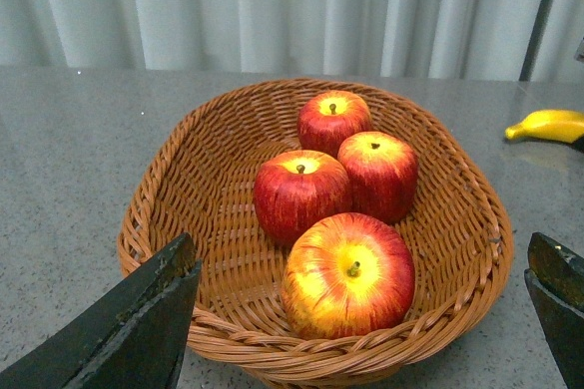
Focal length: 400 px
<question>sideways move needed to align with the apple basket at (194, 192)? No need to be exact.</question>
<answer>Left: 4 inches.</answer>
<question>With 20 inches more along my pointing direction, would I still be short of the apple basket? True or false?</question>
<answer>False.</answer>
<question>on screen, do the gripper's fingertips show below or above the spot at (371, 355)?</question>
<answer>Above.</answer>
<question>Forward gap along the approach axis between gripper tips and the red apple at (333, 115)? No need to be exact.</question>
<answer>Around 10 inches.</answer>
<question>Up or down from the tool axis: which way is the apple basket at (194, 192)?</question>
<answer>Down.</answer>
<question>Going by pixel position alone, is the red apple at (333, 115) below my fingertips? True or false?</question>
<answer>False.</answer>
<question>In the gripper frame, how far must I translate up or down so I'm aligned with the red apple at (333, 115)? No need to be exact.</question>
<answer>Down: 3 inches.</answer>
